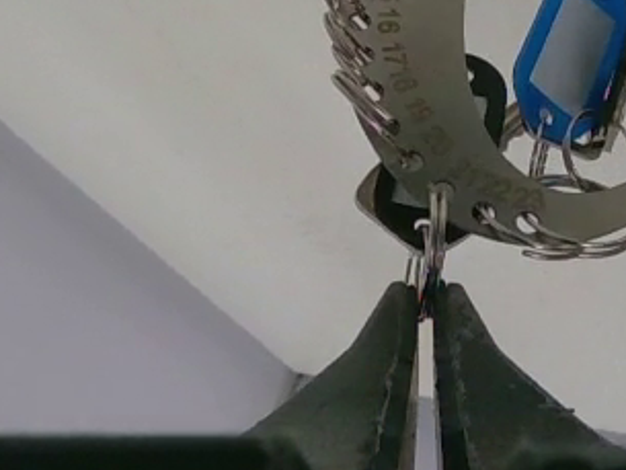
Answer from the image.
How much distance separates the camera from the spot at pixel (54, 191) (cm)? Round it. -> About 71 cm
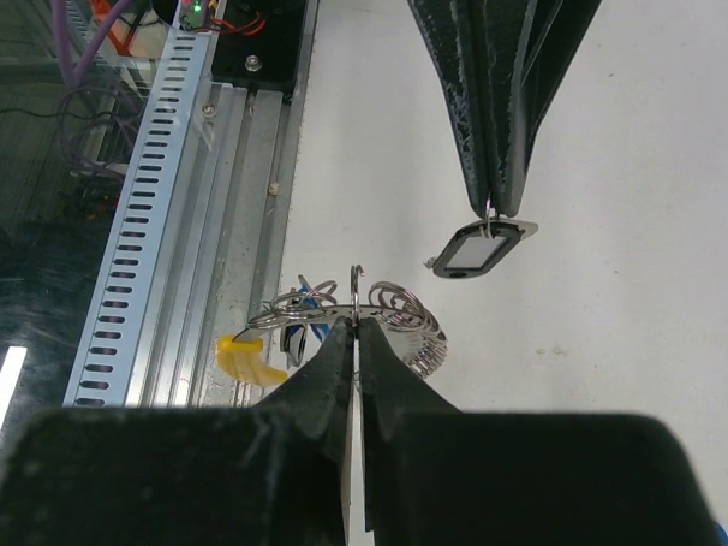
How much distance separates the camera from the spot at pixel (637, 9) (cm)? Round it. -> About 46 cm
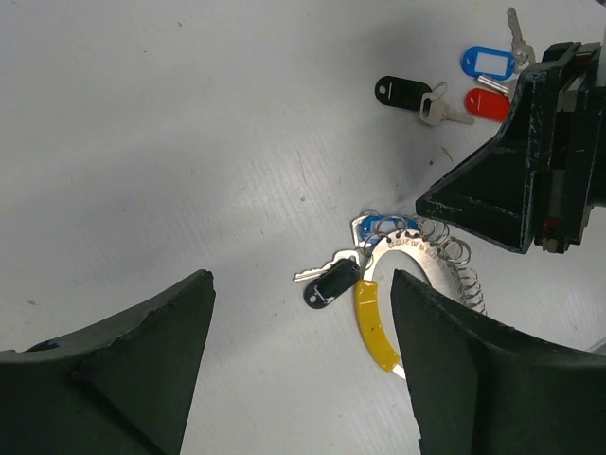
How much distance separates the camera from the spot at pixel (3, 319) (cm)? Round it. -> About 24 cm
